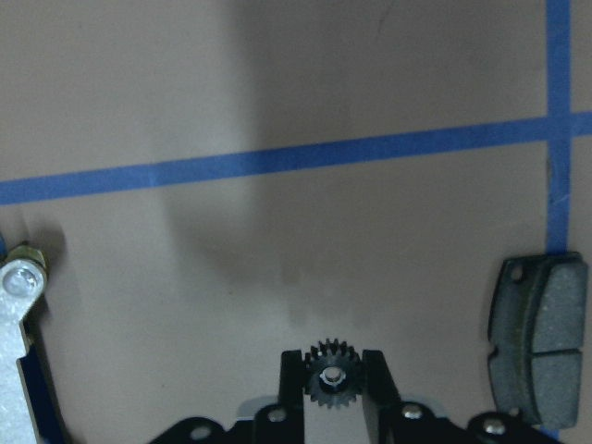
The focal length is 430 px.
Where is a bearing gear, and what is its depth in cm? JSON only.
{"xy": [334, 364], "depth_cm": 15.2}
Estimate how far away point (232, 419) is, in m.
0.205
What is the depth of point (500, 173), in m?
0.182
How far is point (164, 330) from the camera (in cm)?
19.2
